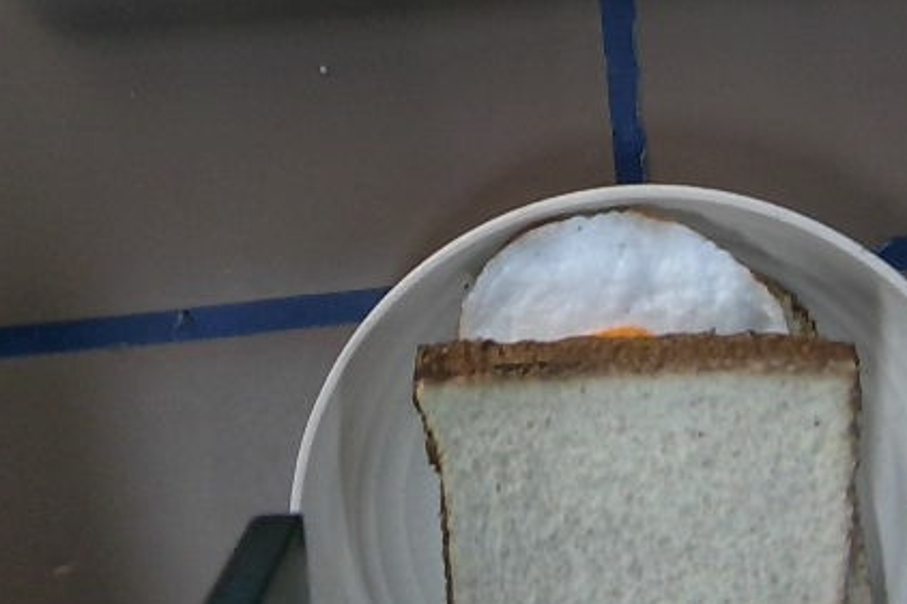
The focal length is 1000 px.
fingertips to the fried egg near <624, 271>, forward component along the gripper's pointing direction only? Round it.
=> Measured along the approach axis, the fingertips are short of the fried egg near <624, 271> by 0.11 m.
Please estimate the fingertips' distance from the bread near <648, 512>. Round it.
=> The separation between the fingertips and the bread near <648, 512> measures 0.10 m.
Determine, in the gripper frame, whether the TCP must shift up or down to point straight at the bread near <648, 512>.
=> For pointing at the bread near <648, 512>, the required vertical shift in the tool frame is down.
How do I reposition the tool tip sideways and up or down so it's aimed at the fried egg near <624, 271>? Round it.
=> To center the fried egg near <624, 271> on the tool axis, the gripper moves 0.01 m right and 0.02 m up.
